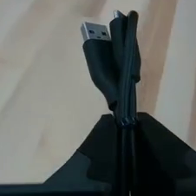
> Looking at this photo, what's the depth of the spot at x=138, y=121 (metres)?
0.097 meters
> Let me know the depth of the spot at x=2, y=123. Give it in metres.
0.249 meters
> How far away from the viewer does the spot at x=60, y=18 sit (metres)?
0.332 meters
